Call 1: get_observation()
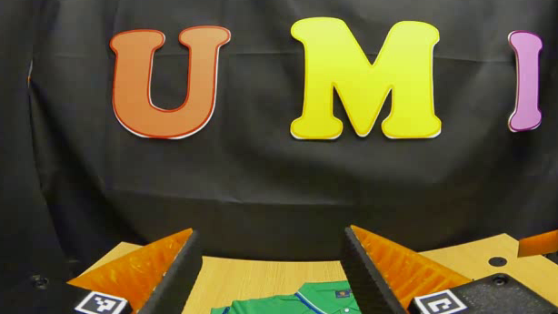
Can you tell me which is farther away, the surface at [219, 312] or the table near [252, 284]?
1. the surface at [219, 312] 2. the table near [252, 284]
2. the table near [252, 284]
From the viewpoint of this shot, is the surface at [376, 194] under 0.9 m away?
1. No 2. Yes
2. Yes
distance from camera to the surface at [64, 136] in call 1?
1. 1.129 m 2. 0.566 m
2. 0.566 m
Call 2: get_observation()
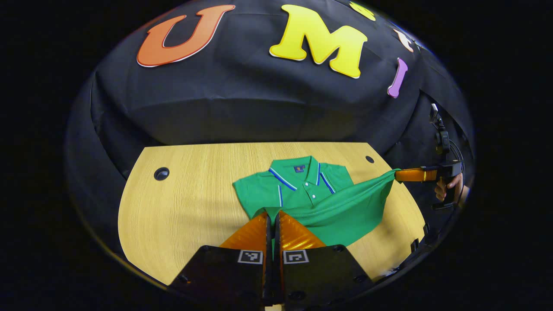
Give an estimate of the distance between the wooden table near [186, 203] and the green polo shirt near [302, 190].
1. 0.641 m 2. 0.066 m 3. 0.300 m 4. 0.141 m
3. 0.300 m
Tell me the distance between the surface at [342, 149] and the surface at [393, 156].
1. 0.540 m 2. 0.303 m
1. 0.540 m
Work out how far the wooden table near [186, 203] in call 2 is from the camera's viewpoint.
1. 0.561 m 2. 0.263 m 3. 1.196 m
2. 0.263 m
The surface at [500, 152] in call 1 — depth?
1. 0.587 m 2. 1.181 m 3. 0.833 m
1. 0.587 m
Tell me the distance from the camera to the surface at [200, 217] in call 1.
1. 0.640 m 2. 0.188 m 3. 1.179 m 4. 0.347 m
1. 0.640 m
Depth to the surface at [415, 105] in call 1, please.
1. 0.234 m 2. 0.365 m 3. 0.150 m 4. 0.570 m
4. 0.570 m
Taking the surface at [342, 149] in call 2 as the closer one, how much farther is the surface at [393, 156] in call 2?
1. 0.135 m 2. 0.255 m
1. 0.135 m
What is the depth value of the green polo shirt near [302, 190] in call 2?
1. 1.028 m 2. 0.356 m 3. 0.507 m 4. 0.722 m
2. 0.356 m
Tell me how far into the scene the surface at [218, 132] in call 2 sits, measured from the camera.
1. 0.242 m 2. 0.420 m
2. 0.420 m
